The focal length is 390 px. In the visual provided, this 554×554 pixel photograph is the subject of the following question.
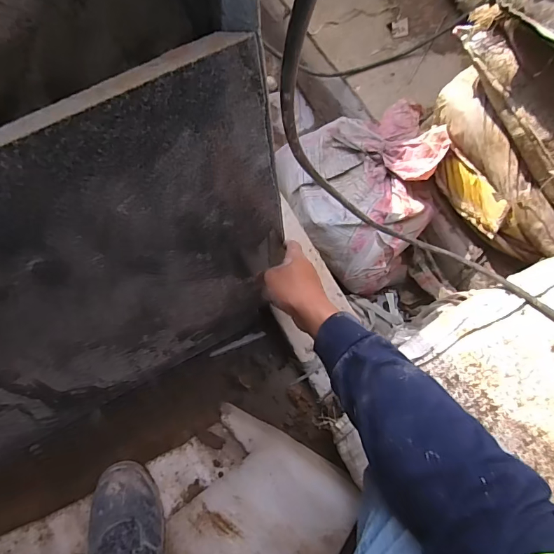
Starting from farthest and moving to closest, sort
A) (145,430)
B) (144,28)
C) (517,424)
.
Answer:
(145,430) > (517,424) > (144,28)

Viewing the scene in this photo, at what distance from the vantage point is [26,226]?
0.981 ft

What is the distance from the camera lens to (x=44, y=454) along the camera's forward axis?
0.751 meters

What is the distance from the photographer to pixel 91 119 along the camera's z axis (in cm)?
24.9

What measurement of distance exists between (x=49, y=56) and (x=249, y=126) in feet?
0.472

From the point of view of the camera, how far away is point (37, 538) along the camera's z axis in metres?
0.642

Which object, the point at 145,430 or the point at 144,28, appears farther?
the point at 145,430

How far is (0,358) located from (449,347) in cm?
56.0

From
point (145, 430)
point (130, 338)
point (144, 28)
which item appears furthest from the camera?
point (145, 430)

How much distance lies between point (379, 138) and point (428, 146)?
13.1cm

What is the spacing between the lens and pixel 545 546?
9.31 inches

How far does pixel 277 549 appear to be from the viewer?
56.3cm

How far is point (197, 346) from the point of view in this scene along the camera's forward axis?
0.730 meters

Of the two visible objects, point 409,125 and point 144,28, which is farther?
point 409,125

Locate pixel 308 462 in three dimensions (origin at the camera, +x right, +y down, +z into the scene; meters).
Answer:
(0.049, 0.286, 0.597)

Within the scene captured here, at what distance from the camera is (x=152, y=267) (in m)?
0.431

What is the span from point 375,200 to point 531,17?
1.218ft

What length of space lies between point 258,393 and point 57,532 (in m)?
0.388

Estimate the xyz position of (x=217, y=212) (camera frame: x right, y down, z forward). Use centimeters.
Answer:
(-6.1, -6.6, 40.2)

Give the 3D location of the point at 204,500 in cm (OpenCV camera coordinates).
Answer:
(-11.5, 35.5, 61.8)

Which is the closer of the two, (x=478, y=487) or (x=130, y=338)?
(x=478, y=487)

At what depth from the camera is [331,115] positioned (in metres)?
1.042

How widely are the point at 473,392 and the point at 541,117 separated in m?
0.436
